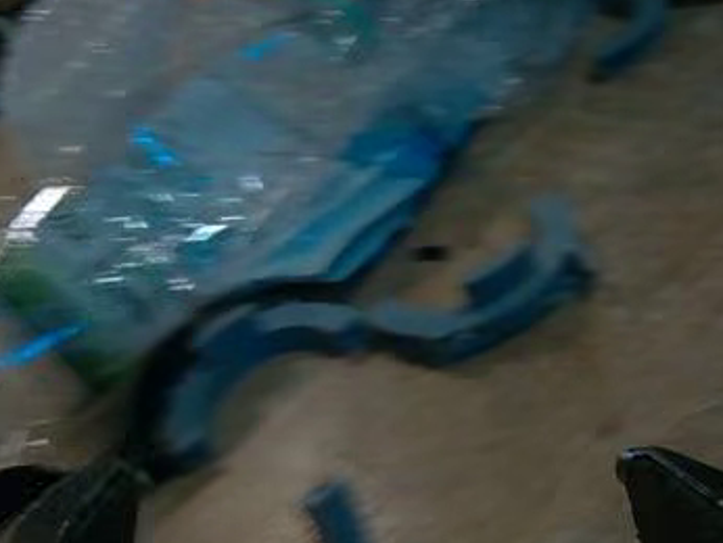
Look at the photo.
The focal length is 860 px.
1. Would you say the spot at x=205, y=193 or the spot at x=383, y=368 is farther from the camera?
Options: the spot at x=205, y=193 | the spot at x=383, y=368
the spot at x=205, y=193
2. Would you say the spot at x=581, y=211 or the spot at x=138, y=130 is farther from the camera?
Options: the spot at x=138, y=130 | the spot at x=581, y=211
the spot at x=138, y=130
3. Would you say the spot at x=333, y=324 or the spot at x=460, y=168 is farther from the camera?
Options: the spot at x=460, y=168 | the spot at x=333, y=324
the spot at x=460, y=168
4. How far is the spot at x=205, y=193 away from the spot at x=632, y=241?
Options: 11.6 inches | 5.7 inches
5.7 inches
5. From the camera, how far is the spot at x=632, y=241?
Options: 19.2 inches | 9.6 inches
9.6 inches
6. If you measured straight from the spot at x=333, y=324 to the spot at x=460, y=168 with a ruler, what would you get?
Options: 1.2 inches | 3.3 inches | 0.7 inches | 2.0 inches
3.3 inches
